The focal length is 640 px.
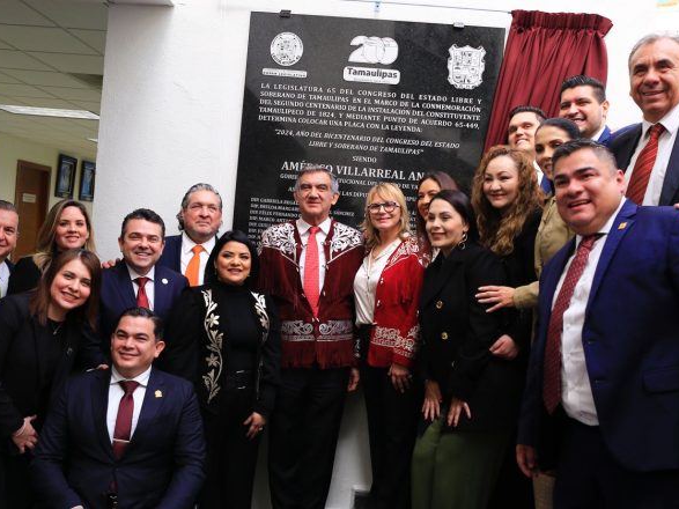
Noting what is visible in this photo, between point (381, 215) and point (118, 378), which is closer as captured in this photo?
point (118, 378)

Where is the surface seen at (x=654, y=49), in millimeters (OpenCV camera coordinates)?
(1063, -694, 2165)

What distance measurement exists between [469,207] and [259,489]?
1915 mm

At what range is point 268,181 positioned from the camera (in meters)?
3.57

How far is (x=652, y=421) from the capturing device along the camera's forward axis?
66.9 inches

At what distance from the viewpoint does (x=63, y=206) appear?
3066 mm

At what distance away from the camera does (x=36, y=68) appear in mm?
6415

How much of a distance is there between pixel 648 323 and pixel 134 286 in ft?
6.78

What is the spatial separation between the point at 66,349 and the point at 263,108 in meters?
1.68

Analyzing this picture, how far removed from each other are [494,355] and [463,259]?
1.32ft

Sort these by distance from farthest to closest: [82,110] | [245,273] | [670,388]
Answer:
[82,110]
[245,273]
[670,388]

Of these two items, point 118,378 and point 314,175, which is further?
point 314,175

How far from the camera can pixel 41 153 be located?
12.6m

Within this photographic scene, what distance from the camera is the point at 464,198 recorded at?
2.69 meters

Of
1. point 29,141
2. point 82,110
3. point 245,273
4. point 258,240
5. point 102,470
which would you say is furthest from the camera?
point 29,141

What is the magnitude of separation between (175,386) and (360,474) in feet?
4.30

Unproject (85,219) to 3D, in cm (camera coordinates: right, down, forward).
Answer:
(-121, -17, 306)

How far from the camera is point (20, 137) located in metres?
11.7

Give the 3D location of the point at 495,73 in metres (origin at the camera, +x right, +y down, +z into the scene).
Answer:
(0.85, -0.99, 3.51)

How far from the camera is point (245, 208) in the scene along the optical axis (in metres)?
3.57

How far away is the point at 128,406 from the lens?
250 cm

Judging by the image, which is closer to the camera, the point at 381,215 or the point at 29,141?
the point at 381,215

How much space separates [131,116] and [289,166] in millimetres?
950
